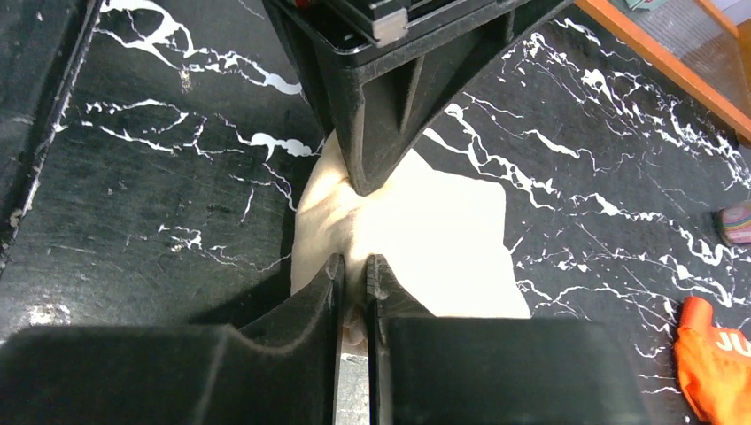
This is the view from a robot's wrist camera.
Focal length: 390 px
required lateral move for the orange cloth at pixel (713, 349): right
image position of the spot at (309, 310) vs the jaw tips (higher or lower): lower
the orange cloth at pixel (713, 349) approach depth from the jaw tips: 0.029 m
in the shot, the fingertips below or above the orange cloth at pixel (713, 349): above
